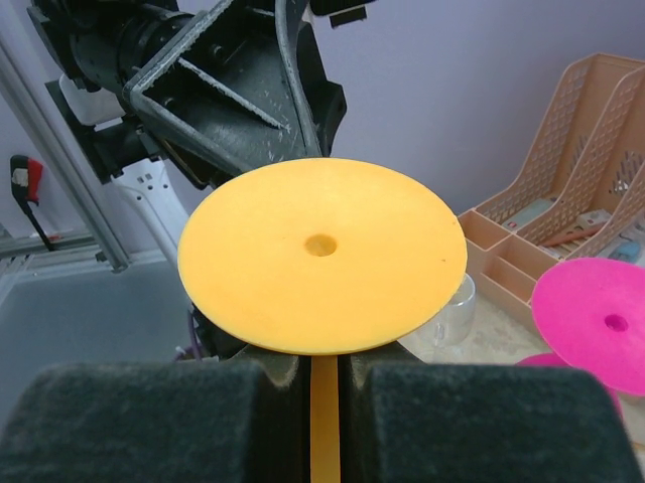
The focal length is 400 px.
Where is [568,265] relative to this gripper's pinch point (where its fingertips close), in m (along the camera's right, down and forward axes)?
(0.128, -0.006, 0.058)

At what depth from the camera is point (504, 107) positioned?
27.04 inches

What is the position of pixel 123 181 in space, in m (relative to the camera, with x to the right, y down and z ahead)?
(-0.244, -0.077, 0.466)

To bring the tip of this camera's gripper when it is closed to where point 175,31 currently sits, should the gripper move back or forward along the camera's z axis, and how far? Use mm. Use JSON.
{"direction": "forward", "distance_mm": 46}

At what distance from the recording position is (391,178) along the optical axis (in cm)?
12.2

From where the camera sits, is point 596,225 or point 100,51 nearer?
point 100,51

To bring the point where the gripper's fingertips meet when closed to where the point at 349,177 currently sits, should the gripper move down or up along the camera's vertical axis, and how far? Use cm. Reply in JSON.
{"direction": "up", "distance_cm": 3.7}

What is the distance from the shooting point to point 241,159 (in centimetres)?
14.1

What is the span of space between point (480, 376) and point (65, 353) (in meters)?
0.76

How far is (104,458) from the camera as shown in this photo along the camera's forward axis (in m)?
0.03

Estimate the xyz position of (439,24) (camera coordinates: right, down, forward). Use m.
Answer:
(0.167, -0.336, 0.592)

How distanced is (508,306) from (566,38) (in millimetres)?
438

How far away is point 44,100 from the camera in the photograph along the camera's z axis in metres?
0.59

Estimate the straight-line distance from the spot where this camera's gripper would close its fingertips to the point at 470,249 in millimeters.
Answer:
503

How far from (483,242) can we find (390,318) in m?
0.61

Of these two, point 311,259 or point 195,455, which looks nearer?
point 195,455

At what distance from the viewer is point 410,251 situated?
99 millimetres

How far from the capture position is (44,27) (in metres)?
0.23

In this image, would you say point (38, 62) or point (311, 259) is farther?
point (38, 62)

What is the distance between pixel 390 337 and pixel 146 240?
0.79 meters

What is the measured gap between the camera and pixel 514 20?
0.60 metres

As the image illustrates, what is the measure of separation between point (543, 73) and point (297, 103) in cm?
67.6

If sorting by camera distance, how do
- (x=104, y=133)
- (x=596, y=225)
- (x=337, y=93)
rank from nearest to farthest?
(x=337, y=93) → (x=104, y=133) → (x=596, y=225)

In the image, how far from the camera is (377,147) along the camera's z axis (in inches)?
27.97

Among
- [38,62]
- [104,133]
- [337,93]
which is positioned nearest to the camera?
[337,93]

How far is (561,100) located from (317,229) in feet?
2.28

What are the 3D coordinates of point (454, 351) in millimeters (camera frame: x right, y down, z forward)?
(177, 149, 561)
